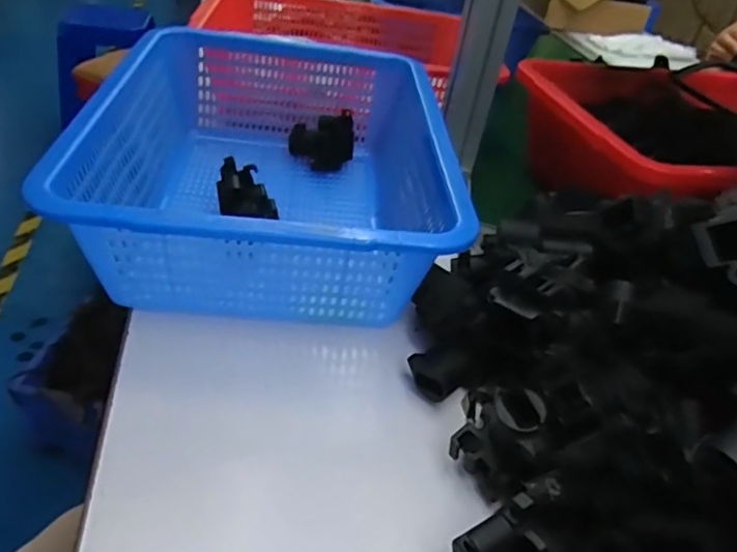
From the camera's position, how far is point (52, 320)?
4.792 feet

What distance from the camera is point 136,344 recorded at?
438 mm

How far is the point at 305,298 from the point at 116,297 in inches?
5.65

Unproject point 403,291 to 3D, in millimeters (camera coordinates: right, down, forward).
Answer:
(26, 12, 449)

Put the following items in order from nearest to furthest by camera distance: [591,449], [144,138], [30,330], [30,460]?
[591,449] < [144,138] < [30,460] < [30,330]

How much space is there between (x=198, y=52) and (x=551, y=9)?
109.5 cm

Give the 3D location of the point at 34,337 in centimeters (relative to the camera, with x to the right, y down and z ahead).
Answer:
(-80.1, 14.7, 140.1)

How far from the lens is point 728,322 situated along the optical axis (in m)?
0.329

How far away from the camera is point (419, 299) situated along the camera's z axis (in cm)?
46.9

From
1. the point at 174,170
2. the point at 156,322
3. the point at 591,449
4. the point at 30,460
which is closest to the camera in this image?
the point at 591,449

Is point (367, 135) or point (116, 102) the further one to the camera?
point (367, 135)

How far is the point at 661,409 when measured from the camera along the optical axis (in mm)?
351

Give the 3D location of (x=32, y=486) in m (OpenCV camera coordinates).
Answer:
(-0.626, 0.392, 1.089)

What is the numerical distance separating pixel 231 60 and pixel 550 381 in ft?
1.696

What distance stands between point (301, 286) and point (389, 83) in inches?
13.80

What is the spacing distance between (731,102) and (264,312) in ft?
2.479

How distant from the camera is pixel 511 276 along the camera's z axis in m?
0.411

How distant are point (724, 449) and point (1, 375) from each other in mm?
1401

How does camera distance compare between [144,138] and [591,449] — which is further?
[144,138]

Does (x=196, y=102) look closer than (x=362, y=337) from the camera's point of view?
No

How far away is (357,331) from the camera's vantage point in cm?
48.1

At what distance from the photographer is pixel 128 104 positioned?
20.51 inches

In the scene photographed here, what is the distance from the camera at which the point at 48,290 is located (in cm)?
153.8
